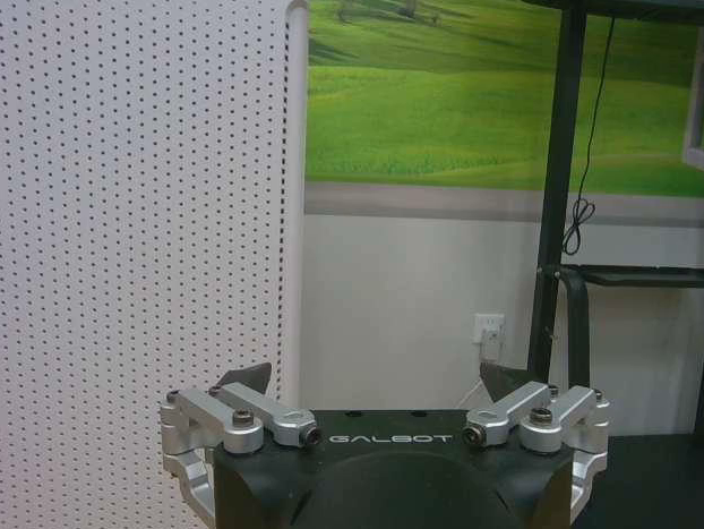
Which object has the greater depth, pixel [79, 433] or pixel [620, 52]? Pixel [620, 52].
